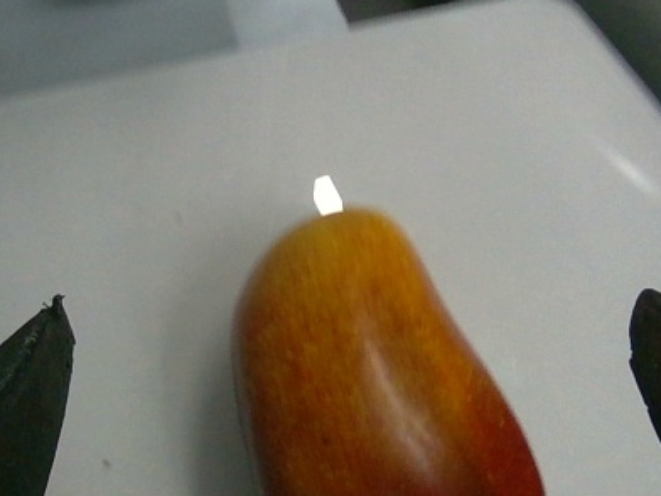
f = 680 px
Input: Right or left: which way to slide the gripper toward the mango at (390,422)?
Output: right
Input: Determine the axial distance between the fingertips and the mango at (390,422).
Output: ~0.7 inches
